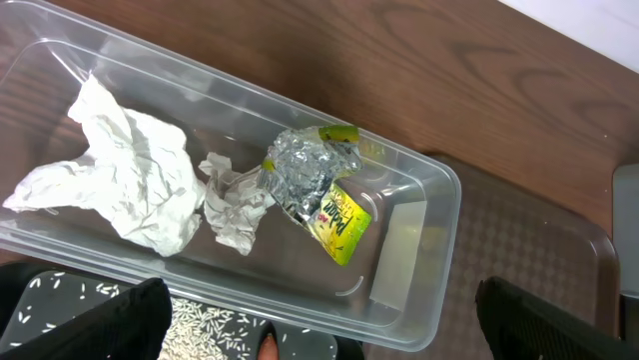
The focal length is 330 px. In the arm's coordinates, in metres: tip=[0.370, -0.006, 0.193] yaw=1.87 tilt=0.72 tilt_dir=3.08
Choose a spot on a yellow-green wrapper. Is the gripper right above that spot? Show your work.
Yellow-green wrapper: pixel (339, 222)
Where the gripper would land: (250, 264)
Gap right in the picture ≈ 0.076 m
Gap up in the picture ≈ 0.039 m
Picture right, in the arm's axes = (cos(yaw), sin(yaw)) = (cos(1.87), sin(1.87)) = (-0.295, 0.956)
Picture up, in the arm's axes = (-sin(yaw), cos(yaw)) = (-0.956, -0.295)
Move = gap right · picture right + gap up · picture up = 0.076 · (-0.295, 0.956) + 0.039 · (-0.956, -0.295) = (-0.060, 0.061) m
Target = tip + move = (0.370, -0.006) + (-0.060, 0.061) = (0.310, 0.055) m
Distance to move = √((-0.060)² + 0.061²) = 0.086 m
Lined up (within 0.02 m)? 0.086 ≥ 0.02, so no
